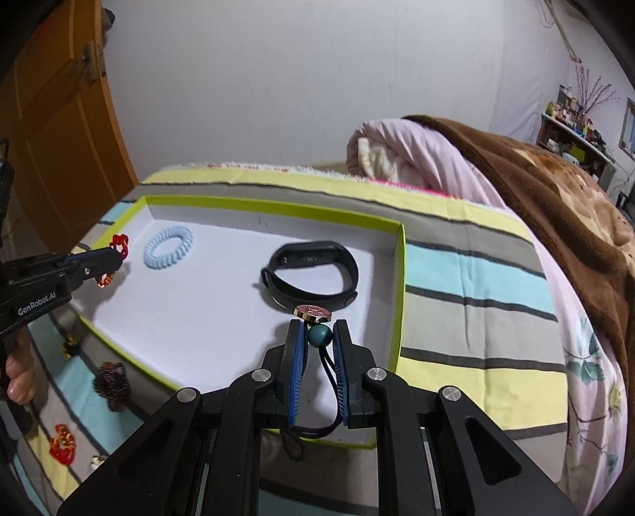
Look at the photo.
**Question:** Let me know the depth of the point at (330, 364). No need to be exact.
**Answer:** about 0.12 meters

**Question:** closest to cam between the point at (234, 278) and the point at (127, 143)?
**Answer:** the point at (234, 278)

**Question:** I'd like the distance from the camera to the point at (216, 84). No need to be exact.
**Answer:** about 0.80 meters

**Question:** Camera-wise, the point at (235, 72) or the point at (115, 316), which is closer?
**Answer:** the point at (115, 316)

